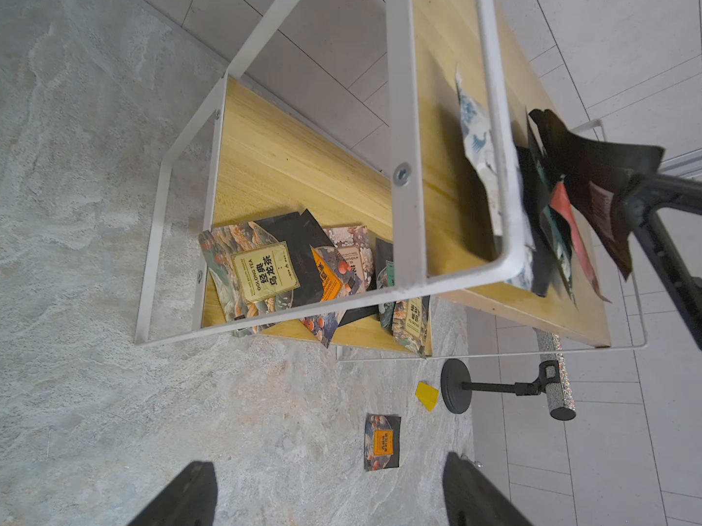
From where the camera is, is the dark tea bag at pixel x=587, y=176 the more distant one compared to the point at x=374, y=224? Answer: Nope.
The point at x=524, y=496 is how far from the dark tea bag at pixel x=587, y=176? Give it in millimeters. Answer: They're about 759 millimeters apart.
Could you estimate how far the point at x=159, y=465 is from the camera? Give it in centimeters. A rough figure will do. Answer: It's roughly 30 centimeters from the lens.
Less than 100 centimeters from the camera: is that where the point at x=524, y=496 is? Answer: Yep.
